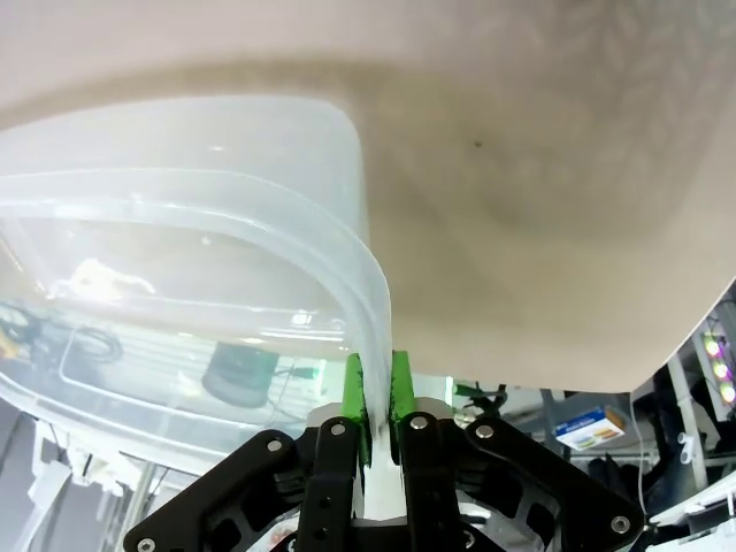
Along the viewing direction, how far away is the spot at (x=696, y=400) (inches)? 52.1 inches
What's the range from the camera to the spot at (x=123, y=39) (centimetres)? 13.8 centimetres
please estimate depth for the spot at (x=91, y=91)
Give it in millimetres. 156 millimetres
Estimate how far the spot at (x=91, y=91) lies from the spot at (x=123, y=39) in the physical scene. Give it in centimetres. 3.6 centimetres
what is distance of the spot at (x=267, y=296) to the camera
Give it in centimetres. 23.1 centimetres
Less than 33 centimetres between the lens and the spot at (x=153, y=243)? yes
